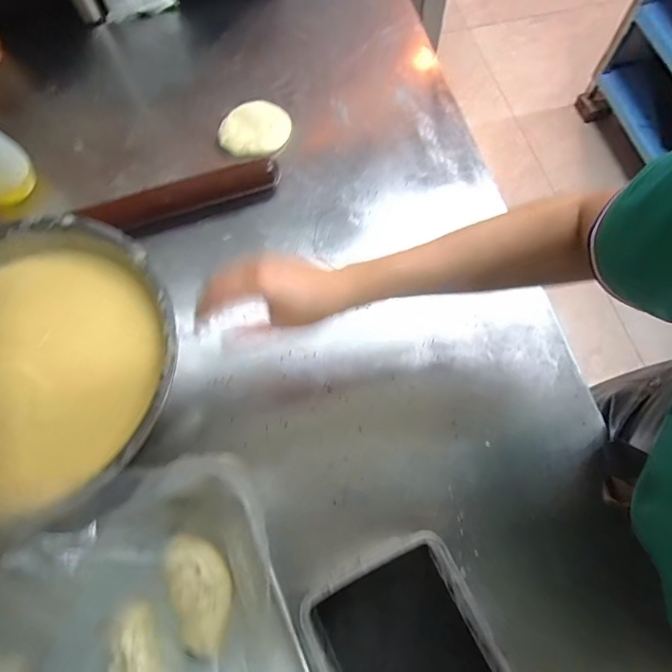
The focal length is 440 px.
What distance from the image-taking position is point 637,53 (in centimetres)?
145.4

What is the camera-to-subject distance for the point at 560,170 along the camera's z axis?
1669 millimetres

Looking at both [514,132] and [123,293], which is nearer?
[123,293]

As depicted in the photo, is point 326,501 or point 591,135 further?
point 591,135

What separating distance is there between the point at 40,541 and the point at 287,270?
30.8cm

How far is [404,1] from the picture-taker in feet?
2.486

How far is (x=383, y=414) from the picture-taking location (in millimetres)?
496

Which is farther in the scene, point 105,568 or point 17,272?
point 17,272

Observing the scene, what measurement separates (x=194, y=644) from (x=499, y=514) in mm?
320

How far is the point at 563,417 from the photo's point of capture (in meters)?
0.494

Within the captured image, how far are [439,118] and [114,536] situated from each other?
0.666 metres

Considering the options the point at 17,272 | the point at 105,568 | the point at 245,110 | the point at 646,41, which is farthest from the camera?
the point at 646,41

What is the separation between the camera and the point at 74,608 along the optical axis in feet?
1.246

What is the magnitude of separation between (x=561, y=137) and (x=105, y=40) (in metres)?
1.536

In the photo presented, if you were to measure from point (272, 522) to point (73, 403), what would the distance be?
0.241m

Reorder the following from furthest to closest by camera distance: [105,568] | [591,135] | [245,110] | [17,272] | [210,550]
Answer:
[591,135]
[245,110]
[17,272]
[210,550]
[105,568]

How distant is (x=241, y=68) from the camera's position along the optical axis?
710 millimetres

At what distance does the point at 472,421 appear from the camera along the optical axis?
1.607ft

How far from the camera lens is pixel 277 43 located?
2.418 feet

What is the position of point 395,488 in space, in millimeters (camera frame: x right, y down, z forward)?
(63, 161, 468)

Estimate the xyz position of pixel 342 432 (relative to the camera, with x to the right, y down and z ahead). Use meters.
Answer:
(0.007, 0.106, 0.488)

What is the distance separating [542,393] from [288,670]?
0.382 m

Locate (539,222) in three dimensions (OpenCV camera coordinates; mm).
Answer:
(162, -90, 354)
